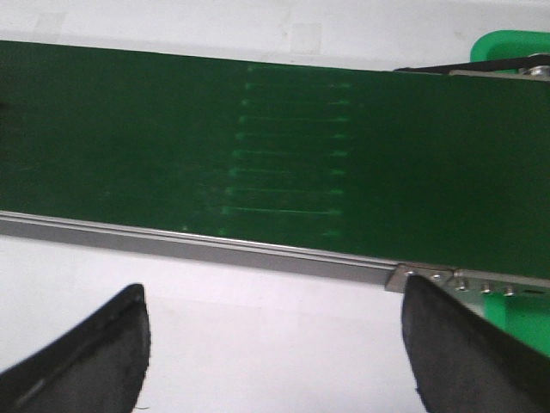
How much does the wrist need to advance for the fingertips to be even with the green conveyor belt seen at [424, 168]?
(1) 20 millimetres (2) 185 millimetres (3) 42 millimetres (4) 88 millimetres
(2) 185 millimetres
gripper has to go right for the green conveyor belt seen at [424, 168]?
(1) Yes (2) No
(1) Yes
